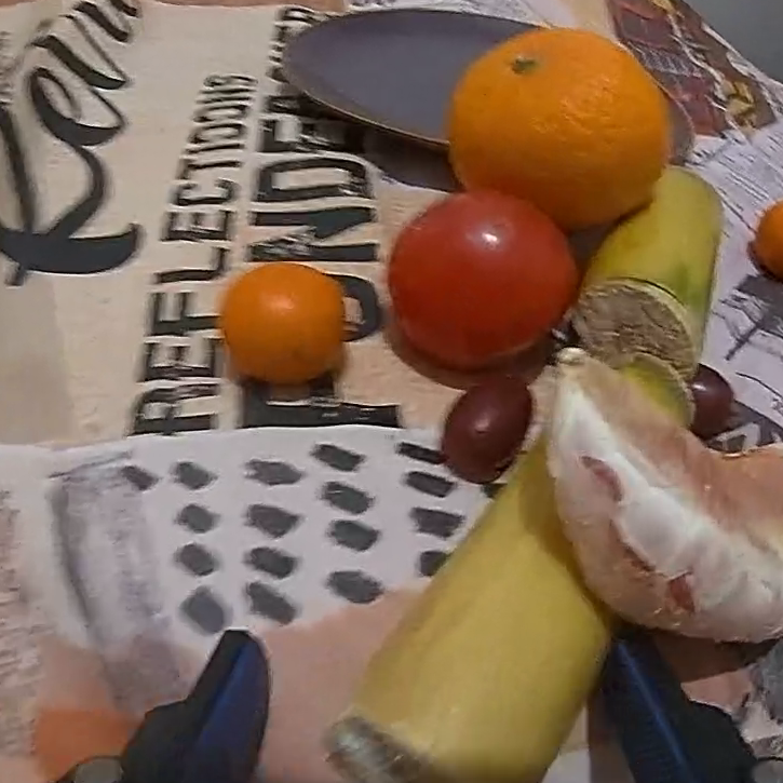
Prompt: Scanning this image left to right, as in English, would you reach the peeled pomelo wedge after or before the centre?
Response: after

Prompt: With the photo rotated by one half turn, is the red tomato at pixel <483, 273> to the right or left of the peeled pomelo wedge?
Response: right

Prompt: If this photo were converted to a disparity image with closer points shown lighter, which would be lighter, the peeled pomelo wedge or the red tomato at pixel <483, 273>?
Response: the peeled pomelo wedge

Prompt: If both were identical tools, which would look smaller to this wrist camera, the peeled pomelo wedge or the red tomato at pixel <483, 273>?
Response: the red tomato

